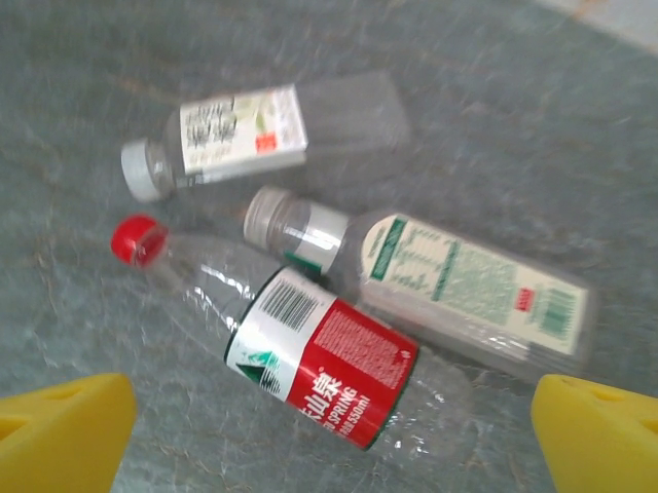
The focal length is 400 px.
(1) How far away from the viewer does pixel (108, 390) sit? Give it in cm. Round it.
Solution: 8 centimeters
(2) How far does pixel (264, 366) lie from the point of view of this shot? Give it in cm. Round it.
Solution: 21 centimeters
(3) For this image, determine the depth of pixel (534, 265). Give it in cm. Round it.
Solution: 22 centimeters
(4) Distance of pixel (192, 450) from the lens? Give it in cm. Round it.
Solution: 24 centimeters
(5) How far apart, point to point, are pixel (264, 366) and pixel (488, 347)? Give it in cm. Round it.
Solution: 12 centimeters
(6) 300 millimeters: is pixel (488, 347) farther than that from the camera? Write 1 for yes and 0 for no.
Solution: 0
